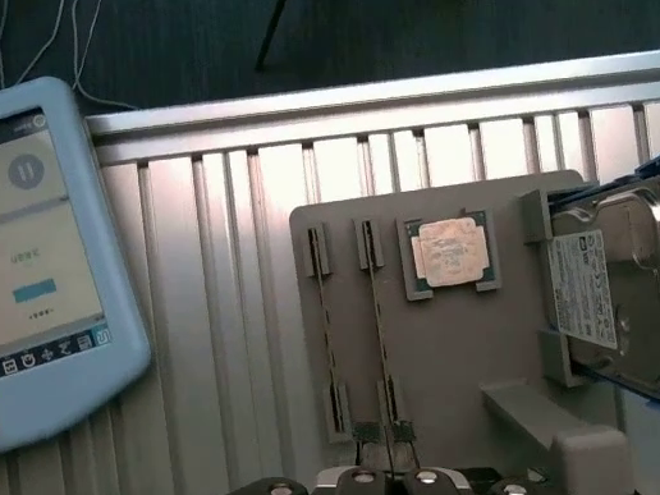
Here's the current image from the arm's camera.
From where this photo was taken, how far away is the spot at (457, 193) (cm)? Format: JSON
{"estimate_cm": 35}
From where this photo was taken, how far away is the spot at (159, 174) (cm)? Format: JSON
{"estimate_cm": 37}
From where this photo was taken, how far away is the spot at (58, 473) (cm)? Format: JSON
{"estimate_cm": 36}
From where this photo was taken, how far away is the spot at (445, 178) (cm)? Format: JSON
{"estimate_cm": 36}
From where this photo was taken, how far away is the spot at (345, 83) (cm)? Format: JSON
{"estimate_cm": 119}
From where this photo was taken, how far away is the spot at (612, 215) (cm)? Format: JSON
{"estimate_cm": 24}
